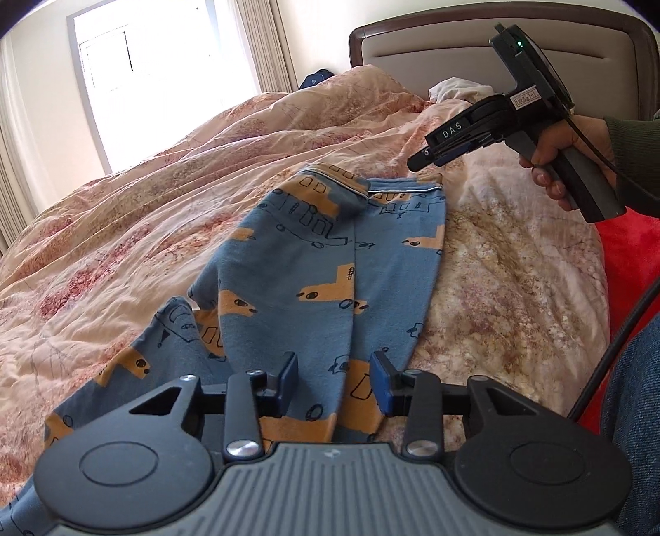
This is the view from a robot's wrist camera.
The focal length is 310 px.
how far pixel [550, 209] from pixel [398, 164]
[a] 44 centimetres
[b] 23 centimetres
b
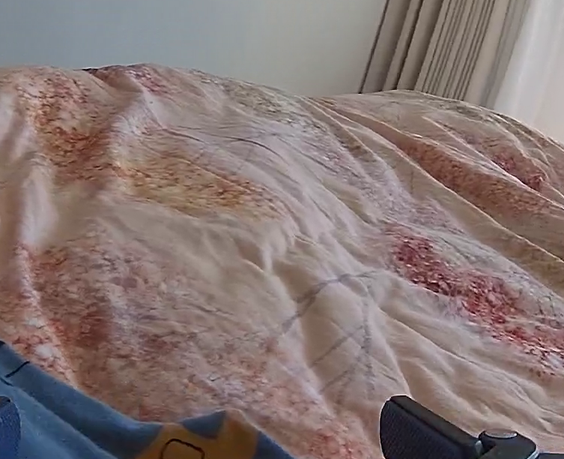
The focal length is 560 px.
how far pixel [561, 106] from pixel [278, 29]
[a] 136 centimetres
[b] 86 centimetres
a
